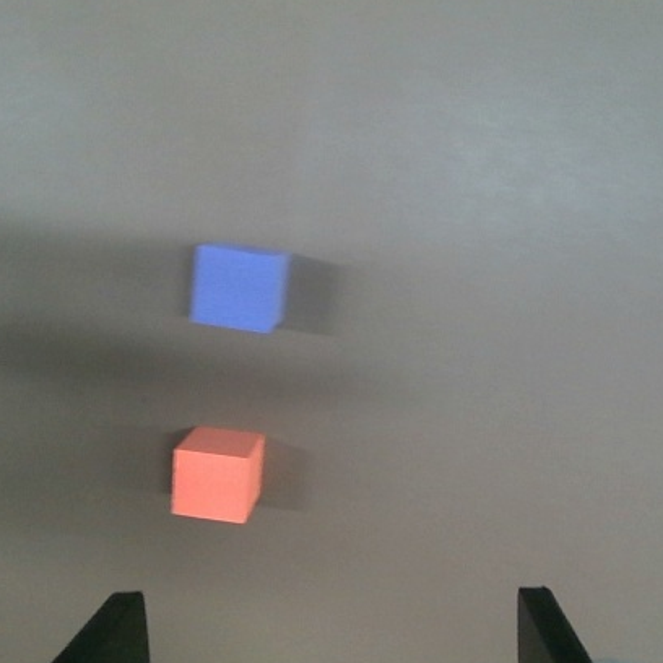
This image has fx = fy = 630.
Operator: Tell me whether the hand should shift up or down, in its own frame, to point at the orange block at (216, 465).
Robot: Move the gripper down.
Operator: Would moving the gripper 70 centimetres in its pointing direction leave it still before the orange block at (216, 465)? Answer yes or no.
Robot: no
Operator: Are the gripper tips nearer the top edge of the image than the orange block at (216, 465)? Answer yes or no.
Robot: No.
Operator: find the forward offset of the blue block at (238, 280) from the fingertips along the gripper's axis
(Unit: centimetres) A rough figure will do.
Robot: Roughly 33 centimetres.
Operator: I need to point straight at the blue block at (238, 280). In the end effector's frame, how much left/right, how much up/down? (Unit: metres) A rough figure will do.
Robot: It's 0.09 metres to the left and 0.09 metres up.
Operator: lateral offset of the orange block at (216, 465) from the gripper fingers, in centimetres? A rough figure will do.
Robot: Around 12 centimetres to the left.
